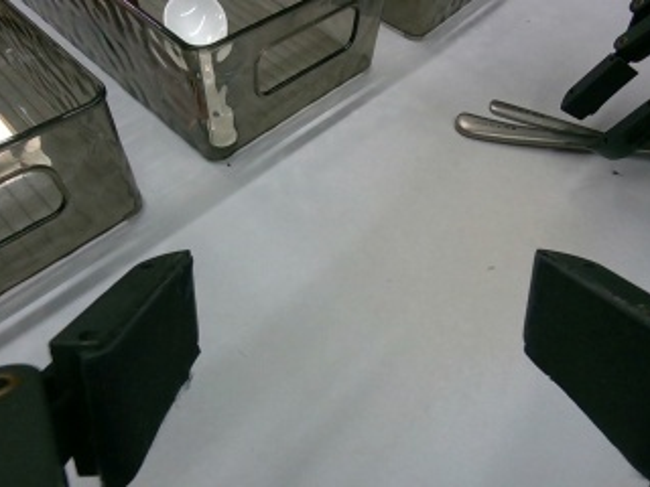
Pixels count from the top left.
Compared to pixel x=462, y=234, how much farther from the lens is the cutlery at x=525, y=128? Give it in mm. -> 46 mm.
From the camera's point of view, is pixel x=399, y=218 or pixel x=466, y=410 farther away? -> Pixel x=399, y=218.
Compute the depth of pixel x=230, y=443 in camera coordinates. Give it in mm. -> 183 mm.
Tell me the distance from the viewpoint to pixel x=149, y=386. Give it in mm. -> 76 mm.
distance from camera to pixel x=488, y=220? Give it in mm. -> 260 mm.
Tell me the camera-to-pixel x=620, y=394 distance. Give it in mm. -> 74 mm.
